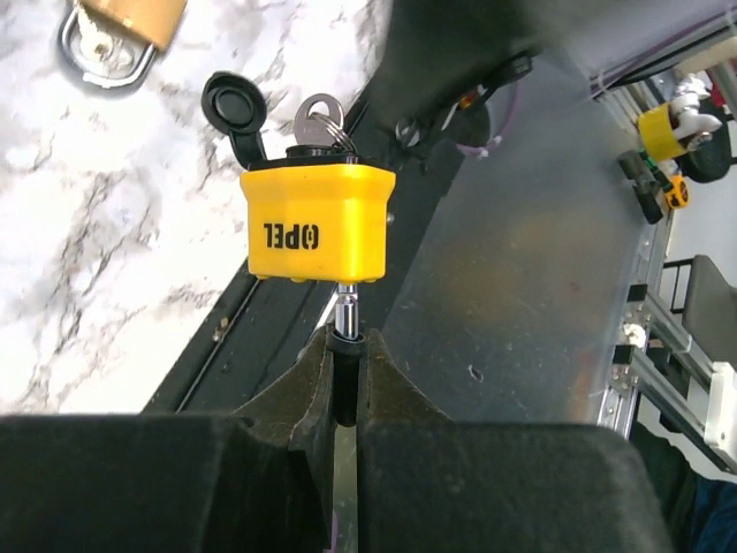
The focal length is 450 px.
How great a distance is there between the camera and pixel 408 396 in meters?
0.089

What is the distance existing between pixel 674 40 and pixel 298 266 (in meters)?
0.726

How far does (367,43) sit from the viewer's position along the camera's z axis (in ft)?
1.524

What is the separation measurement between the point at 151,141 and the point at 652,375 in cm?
72.1

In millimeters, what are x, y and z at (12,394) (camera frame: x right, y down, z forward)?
(-220, 69, 273)

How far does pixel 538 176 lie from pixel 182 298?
0.478 m

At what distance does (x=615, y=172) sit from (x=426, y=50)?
0.675m

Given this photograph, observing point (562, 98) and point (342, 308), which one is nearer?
point (342, 308)

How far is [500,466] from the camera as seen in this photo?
0.032 m

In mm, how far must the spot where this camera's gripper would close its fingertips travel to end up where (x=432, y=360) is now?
329

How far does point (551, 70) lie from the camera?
0.652m

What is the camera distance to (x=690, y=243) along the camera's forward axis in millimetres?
2371

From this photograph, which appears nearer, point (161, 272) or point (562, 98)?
point (161, 272)

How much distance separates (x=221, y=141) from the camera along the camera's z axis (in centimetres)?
36.6

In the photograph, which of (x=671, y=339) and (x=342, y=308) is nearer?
(x=342, y=308)

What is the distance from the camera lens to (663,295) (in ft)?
7.049

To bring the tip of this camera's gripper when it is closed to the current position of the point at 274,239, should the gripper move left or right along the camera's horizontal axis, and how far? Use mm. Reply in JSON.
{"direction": "left", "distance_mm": 24}

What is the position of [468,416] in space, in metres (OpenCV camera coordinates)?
(0.104, 0.145, 0.486)

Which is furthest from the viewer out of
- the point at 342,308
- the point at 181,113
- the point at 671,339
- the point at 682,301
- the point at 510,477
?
the point at 682,301

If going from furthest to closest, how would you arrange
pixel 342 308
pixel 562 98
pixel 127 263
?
pixel 562 98
pixel 127 263
pixel 342 308

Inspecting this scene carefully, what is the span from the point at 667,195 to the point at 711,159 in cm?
90.9

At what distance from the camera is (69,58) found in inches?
12.11

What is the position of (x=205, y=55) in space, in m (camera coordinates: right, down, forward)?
(-0.136, -0.185, 0.366)

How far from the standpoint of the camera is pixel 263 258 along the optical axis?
14.4 cm

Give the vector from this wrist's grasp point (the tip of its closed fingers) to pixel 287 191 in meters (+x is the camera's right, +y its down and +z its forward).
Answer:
(-0.019, -0.045, -0.016)

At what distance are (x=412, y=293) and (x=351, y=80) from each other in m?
0.222

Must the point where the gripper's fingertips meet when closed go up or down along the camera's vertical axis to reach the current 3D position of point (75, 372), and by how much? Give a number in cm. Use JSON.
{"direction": "down", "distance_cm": 4.1}
